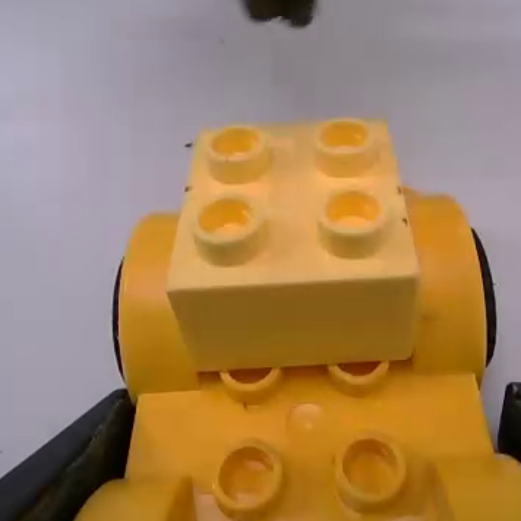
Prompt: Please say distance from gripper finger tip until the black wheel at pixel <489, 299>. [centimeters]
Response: 3.4 cm in a straight line.

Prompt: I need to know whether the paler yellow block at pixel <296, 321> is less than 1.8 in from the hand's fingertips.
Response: yes

